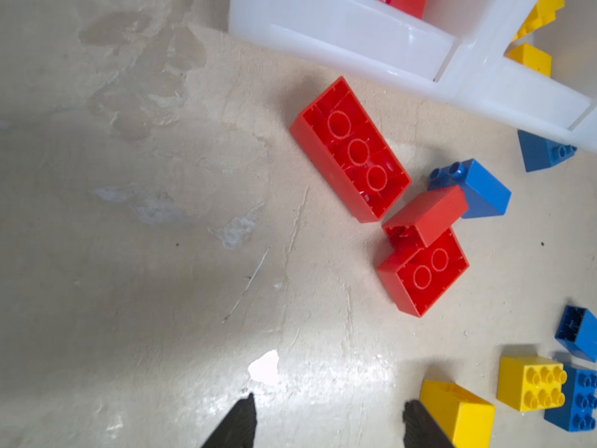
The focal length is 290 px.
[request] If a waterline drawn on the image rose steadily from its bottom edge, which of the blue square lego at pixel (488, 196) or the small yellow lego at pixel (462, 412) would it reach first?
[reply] the small yellow lego
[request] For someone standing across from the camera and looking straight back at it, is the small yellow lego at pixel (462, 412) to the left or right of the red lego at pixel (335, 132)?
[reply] left
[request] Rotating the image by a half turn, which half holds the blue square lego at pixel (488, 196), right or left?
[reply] left
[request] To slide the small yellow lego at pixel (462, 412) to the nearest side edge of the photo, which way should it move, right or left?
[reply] right
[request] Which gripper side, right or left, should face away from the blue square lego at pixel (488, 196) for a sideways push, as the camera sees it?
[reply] left
